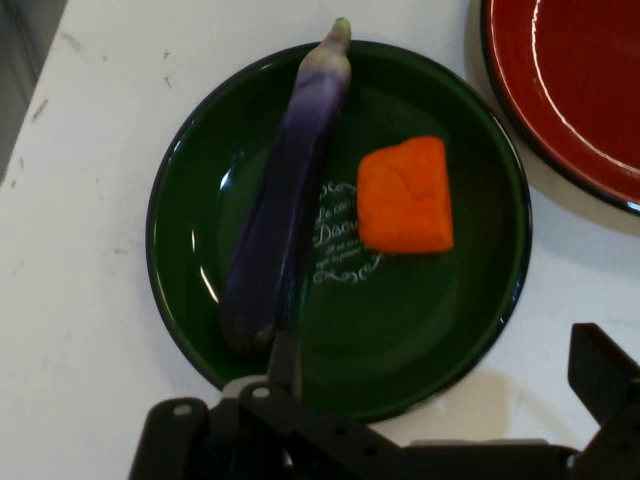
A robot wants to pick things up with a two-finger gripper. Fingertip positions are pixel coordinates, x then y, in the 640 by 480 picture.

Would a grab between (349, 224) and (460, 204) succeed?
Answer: Yes

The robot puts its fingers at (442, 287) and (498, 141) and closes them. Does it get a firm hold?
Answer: No

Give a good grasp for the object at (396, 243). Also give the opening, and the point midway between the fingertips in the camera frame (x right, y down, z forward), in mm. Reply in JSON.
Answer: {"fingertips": [[342, 205], [467, 196]], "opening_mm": 71, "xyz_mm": [47, -22, 346]}

